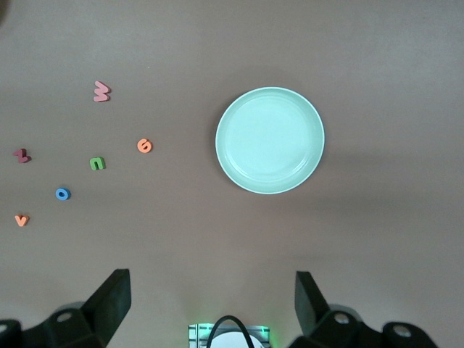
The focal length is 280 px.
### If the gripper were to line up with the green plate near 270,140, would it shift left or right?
right

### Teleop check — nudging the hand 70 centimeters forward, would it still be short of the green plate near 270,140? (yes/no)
no

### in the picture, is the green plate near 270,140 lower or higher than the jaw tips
higher

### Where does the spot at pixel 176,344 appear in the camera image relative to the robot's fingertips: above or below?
below

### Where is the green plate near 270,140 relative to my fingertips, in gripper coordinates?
right: 8.3 centimeters; up: 8.2 centimeters; forward: 37.9 centimeters

